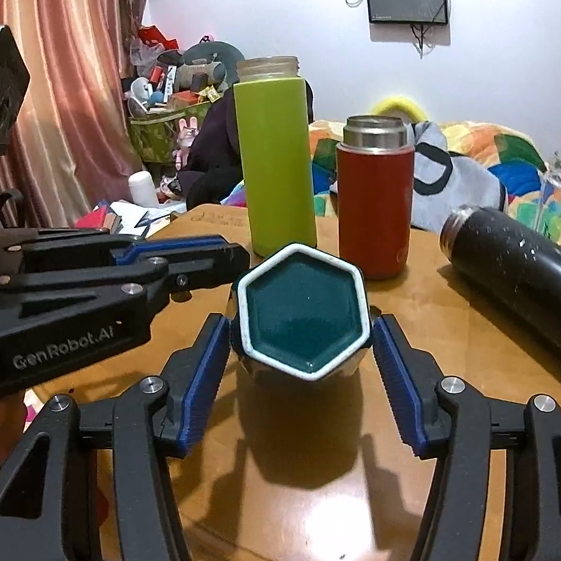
true width of the red flask = 5.7 centimetres
range to the black bottle at (514, 278) = 18.5 centimetres
the red flask camera range = 22.0 centimetres
distance the tall green bottle at (271, 104) to the red flask at (377, 149) = 9.2 centimetres
